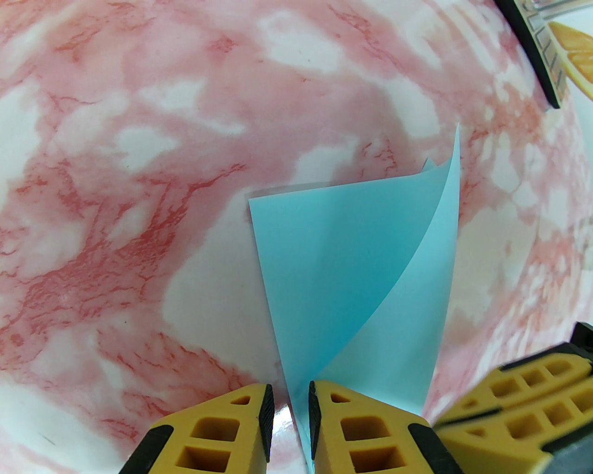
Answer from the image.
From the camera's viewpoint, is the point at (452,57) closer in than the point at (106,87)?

No

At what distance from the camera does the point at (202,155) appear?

8.5 centimeters

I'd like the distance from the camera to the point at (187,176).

8.4 centimeters

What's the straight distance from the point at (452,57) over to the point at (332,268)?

13.7 centimeters

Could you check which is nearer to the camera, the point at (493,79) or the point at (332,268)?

The point at (332,268)

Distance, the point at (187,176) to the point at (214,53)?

4.2 centimeters

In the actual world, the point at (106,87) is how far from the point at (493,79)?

21.2 centimeters

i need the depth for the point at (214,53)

8.5 centimeters

